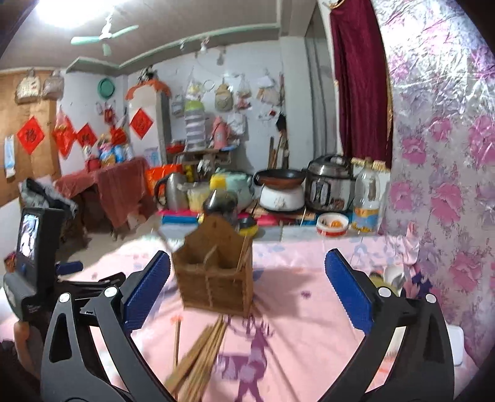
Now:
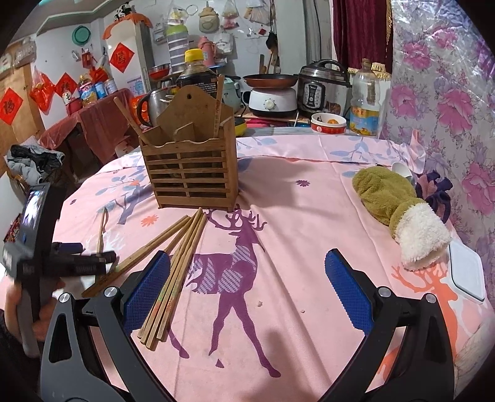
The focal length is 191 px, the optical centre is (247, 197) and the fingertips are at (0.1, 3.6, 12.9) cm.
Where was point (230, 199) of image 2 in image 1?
[246, 311]
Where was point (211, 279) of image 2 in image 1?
[232, 371]
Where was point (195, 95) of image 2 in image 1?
[220, 225]
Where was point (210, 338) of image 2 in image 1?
out of view
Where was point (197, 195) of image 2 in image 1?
[219, 306]
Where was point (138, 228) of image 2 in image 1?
[168, 326]
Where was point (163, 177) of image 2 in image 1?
[190, 289]
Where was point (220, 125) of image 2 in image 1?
[242, 263]
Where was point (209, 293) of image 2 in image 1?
[231, 380]
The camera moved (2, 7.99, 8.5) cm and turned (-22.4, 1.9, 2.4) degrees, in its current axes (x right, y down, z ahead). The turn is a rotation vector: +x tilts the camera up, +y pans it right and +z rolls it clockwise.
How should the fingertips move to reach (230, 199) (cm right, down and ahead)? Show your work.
Match in image 1: (246, 311)
Lens distortion: too large to triangulate
Estimated depth ≈ 29.6 cm
Right of the camera = (x - centre x) · depth / focal length = (230 - 247) · 29.6 / 191 = -2.6 cm
Down from the camera = (y - centre y) · depth / focal length = (199 - 197) · 29.6 / 191 = 0.3 cm
From the fingertips = (right, down, depth) - fingertips = (-2.6, 0.3, 29.6) - (0.1, 3.6, 12.9) = (-2.7, -3.3, 16.7) cm
Between the fingers? no
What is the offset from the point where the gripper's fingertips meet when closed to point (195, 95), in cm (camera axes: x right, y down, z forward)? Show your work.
Match in image 1: (220, 225)
Lens distortion: too large to triangulate
Estimated depth ≈ 26.8 cm
Right of the camera ≈ -8.5 cm
Down from the camera ≈ -16.5 cm
From the fingertips = (right, down, depth) - fingertips = (-8.5, -16.5, 26.8) - (0.1, 3.6, 12.9) = (-8.6, -20.1, 13.9) cm
Between the fingers? no
